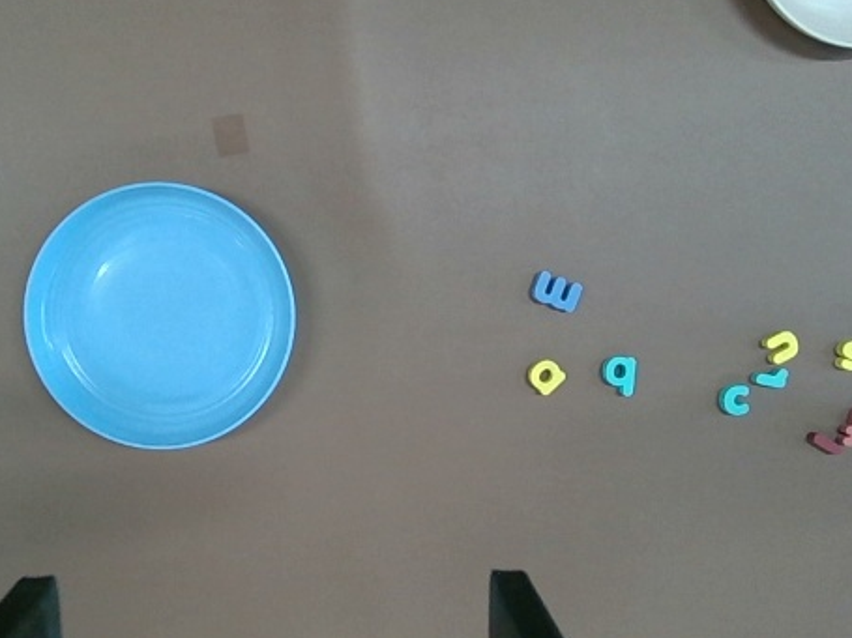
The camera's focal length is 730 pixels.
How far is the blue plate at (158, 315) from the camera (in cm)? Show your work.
Actual size ≈ 19.9 cm
Edge pixels: (64, 220), (256, 412)
Size in the image = √((256 − 64)² + (412 − 220)²) = 272 px
Distance = focal length × actual size / size in the image = 730 × 19.9 / 272 = 53.4 cm
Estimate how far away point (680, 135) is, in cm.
57.3
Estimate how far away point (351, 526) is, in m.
0.585
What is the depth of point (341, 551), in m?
0.587
